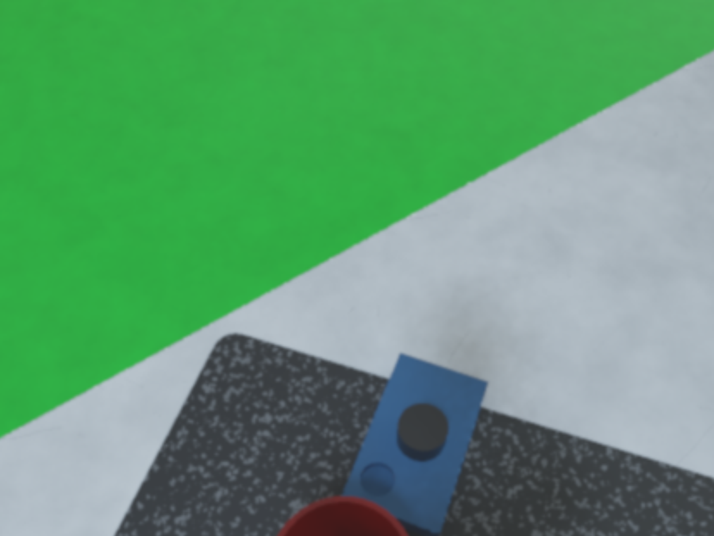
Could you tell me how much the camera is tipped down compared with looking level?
roughly 54 deg
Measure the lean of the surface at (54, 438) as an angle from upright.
roughly 90 deg
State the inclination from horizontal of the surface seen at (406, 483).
roughly 0 deg
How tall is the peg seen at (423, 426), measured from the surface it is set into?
roughly 1.9 centimetres
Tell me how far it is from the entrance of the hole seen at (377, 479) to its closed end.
roughly 0.7 centimetres
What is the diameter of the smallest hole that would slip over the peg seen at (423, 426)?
roughly 3.2 centimetres
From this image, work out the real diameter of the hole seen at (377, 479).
roughly 2.2 centimetres
